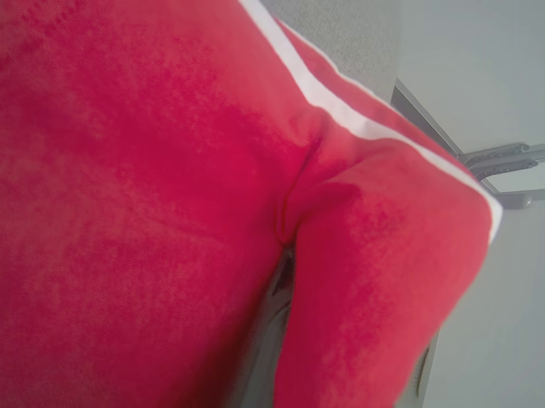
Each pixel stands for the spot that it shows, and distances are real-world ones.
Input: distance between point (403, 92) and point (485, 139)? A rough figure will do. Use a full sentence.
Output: The distance of point (403, 92) from point (485, 139) is about 11 inches.
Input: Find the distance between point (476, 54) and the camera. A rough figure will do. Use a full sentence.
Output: Looking through the camera, point (476, 54) is about 20 inches away.
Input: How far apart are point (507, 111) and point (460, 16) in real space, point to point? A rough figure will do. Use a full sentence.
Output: The direct distance between point (507, 111) and point (460, 16) works out to 11 inches.
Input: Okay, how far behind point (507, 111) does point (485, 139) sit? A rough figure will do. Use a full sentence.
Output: With point (507, 111) set to zero depth, point (485, 139) sits at 4 inches.
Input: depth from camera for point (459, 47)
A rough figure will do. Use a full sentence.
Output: In this image, the depth of point (459, 47) is roughly 21 inches.
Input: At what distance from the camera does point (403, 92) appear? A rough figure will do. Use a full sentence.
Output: The distance from the camera to point (403, 92) is 26 inches.
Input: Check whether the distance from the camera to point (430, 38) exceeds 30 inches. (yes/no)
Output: No
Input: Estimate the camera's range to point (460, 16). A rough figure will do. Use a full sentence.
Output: In camera coordinates, point (460, 16) has a depth of 19 inches.
